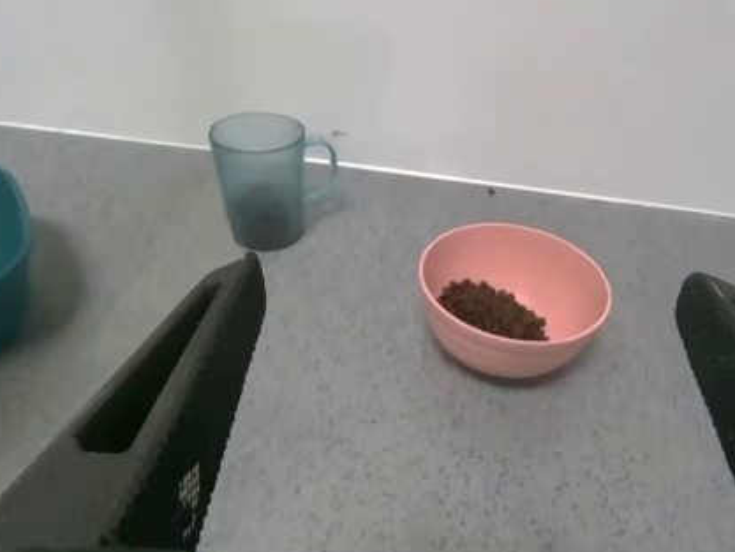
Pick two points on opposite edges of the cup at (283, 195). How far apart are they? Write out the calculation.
Physical size ≈ 12.6 cm
Opposite edges: (264, 114), (295, 243)
Size in pixels = √((295 − 264)² + (243 − 114)²) = 133 px
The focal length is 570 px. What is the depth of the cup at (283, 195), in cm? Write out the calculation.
Distance = focal length × physical size ÷ size in pixels = 570 × 12.6 ÷ 133 = 54.0 cm
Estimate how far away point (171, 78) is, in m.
0.663
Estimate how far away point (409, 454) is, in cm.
39.3
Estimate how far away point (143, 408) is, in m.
0.087
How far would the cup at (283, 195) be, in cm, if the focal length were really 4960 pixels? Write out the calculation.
Distance = focal length × physical size ÷ size in pixels = 4960 × 12.6 ÷ 133 = 469.9 cm
